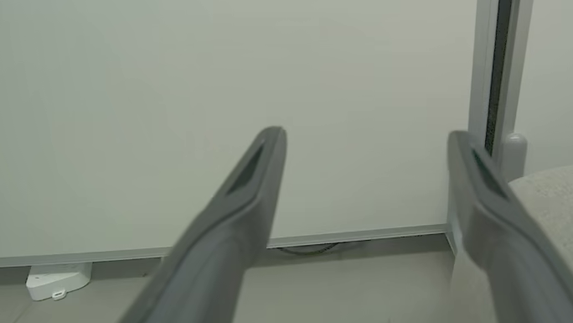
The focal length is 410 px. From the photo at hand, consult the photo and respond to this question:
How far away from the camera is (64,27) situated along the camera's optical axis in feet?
1.83

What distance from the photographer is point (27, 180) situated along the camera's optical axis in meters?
0.69

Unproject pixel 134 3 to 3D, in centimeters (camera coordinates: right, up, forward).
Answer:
(-18.6, 19.6, 53.4)

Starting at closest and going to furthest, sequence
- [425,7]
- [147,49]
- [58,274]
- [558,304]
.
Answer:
[558,304] → [425,7] → [147,49] → [58,274]

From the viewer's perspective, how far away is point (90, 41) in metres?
0.57

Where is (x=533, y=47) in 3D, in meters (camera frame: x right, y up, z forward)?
(0.341, 0.158, 0.509)

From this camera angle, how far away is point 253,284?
0.74 metres

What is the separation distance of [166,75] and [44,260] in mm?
408

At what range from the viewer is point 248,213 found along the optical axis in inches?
3.30

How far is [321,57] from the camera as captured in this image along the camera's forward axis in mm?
545

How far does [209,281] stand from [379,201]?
0.61m

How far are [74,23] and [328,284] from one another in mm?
534

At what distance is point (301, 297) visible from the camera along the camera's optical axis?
70.6cm

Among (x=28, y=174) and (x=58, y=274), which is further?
(x=58, y=274)

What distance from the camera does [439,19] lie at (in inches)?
19.69

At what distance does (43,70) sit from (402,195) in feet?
1.75

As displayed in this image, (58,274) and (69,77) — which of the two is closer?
(69,77)

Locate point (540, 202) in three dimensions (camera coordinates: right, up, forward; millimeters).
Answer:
(206, -36, 307)

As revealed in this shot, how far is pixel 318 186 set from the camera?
2.142ft

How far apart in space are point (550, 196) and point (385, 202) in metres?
0.36

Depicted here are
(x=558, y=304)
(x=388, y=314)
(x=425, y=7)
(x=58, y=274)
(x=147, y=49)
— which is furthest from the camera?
(x=58, y=274)

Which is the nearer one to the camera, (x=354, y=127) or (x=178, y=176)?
(x=354, y=127)

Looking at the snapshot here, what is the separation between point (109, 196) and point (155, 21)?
0.29 meters
